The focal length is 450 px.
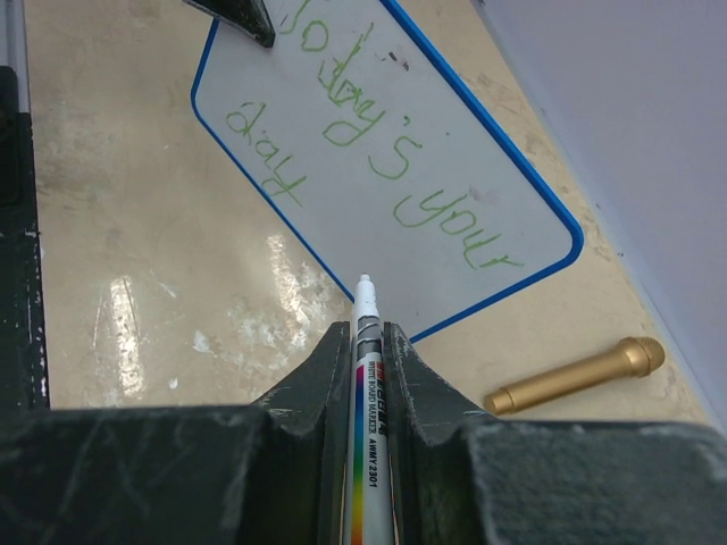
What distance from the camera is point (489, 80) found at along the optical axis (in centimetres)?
73.1

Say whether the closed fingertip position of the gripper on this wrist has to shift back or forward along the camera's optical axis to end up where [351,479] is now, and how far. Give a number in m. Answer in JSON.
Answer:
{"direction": "back", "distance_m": 0.051}

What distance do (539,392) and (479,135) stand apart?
1.074 feet

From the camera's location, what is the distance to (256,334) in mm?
479

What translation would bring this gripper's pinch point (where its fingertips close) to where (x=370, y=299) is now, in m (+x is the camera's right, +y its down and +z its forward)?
(0.001, -0.011, 0.018)

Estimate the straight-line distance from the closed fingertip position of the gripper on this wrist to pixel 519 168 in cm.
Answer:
16.6

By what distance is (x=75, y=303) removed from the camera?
17.82 inches

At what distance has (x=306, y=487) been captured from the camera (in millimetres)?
49

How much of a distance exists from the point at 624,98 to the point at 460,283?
1.518ft

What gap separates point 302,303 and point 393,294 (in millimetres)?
160

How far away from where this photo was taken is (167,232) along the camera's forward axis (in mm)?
506

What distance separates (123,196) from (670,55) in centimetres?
67.4

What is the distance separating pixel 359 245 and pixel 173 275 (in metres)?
0.239

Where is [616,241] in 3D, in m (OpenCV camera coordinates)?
(0.355, -0.056, 0.646)

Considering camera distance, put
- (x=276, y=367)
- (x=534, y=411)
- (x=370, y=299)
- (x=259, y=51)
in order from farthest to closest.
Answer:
(x=534, y=411), (x=276, y=367), (x=259, y=51), (x=370, y=299)

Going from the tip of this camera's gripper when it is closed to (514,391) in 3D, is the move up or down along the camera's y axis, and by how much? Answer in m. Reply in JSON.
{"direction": "down", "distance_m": 0.104}

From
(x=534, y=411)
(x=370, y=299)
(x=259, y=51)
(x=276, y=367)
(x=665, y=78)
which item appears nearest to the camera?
(x=370, y=299)

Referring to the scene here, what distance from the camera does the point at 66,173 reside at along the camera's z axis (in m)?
0.510

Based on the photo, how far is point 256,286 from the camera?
19.73 inches

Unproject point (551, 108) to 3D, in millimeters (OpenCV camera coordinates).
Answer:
(291, -278, 721)

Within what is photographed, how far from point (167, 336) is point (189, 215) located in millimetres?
148

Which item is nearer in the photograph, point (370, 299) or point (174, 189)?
point (370, 299)

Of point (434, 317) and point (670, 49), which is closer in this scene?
point (434, 317)

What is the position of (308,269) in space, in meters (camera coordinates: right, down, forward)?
(-0.075, -0.012, 0.524)

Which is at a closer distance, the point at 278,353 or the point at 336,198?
the point at 336,198

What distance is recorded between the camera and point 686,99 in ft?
1.737

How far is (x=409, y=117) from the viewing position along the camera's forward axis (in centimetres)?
28.4
